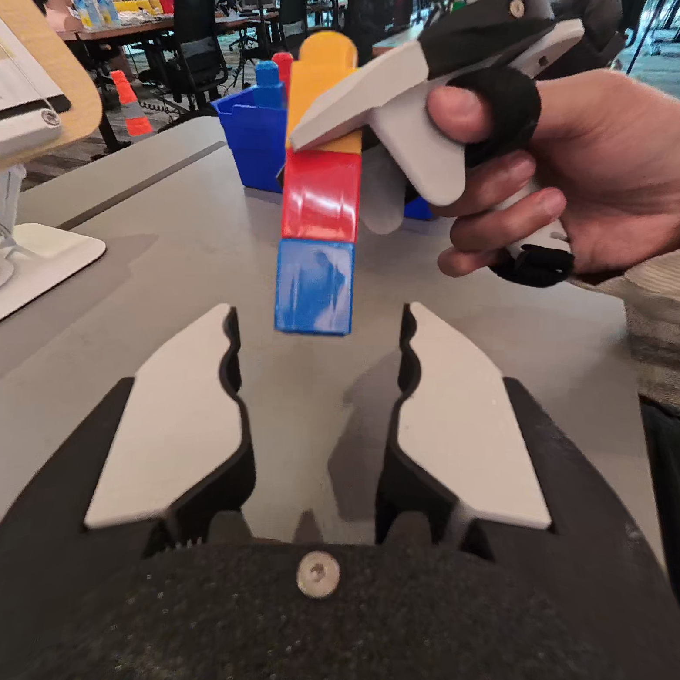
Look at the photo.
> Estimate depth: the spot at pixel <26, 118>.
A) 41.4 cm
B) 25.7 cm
B
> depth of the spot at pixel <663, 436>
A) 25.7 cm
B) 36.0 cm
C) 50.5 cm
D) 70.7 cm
B
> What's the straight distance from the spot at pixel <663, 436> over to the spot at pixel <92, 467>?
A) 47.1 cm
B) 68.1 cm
A
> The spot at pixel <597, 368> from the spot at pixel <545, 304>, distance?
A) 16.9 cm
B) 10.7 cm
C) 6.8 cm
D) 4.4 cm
C
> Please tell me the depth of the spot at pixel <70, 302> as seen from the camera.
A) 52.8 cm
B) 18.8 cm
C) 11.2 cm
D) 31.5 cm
D
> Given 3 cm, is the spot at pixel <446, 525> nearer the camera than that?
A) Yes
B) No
B
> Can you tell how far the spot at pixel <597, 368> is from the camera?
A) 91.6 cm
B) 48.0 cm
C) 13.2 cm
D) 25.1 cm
D
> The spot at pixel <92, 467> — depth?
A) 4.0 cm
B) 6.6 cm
B
